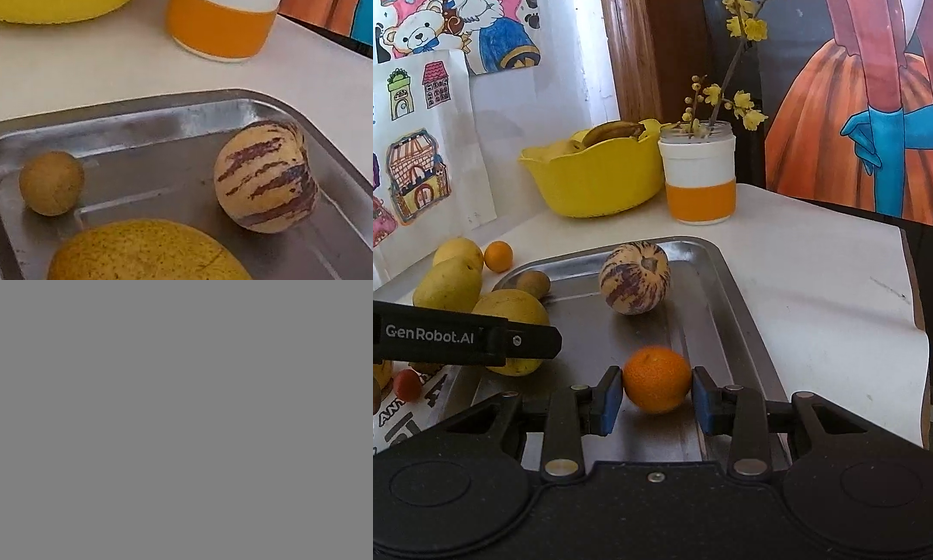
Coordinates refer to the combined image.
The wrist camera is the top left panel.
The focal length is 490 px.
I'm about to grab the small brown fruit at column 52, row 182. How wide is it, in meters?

0.028 m

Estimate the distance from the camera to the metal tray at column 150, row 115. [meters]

0.254 m

